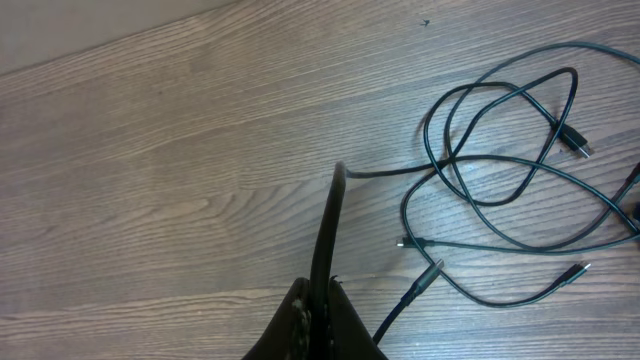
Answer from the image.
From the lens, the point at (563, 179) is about 34.4 cm away.
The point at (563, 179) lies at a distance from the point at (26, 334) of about 75.6 cm.
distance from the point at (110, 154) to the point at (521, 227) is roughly 54.7 cm
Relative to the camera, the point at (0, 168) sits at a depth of 51.5 cm.
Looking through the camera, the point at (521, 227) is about 35.0 cm away.
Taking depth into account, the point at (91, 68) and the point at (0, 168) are 22.5 cm apart.
